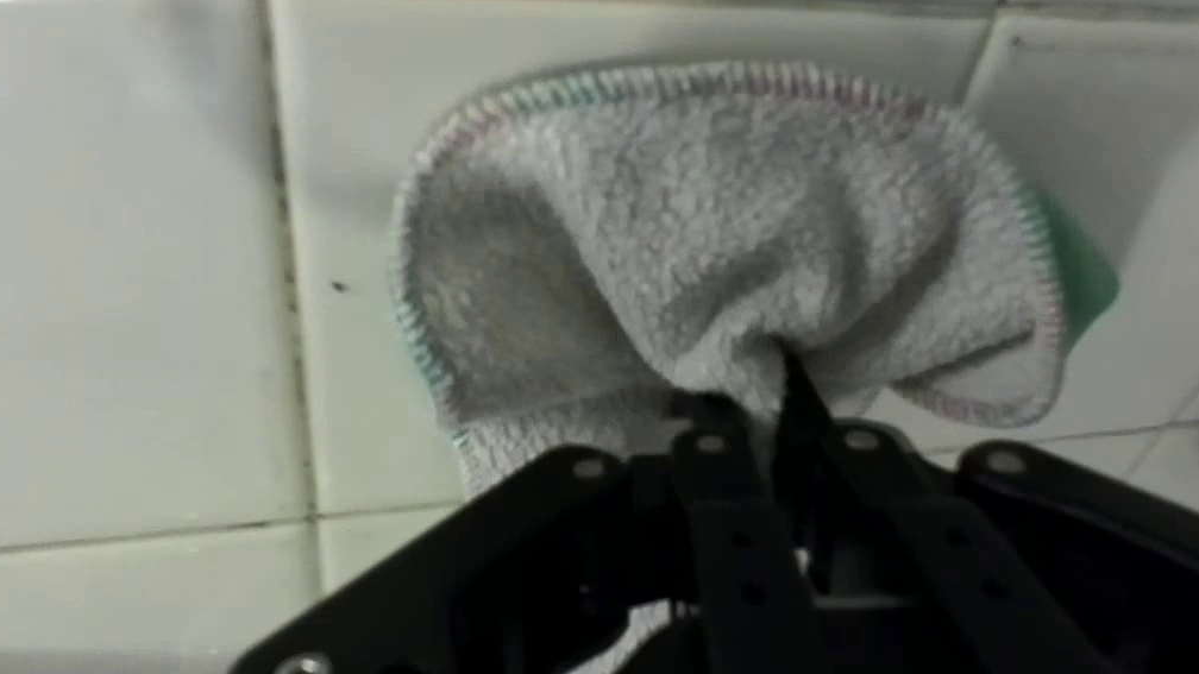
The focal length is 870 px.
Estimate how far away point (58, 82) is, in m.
0.112
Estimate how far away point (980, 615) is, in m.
0.085
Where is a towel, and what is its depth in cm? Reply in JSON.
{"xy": [747, 176], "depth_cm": 14.0}
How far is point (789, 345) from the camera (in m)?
0.157
